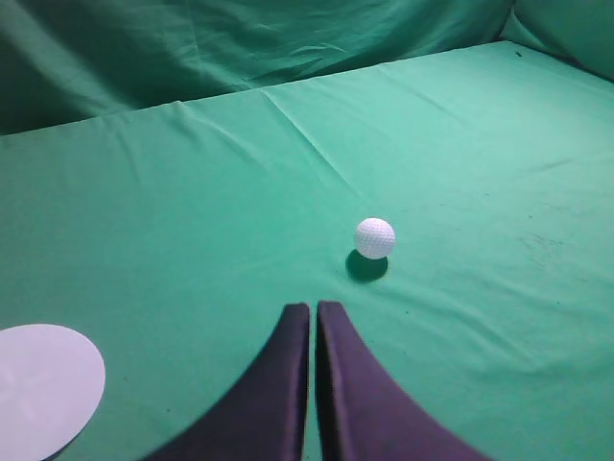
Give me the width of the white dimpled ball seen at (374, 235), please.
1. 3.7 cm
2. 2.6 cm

1

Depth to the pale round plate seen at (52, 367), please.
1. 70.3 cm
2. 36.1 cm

2

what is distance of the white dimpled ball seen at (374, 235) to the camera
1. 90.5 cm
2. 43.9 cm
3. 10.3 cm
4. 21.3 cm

2

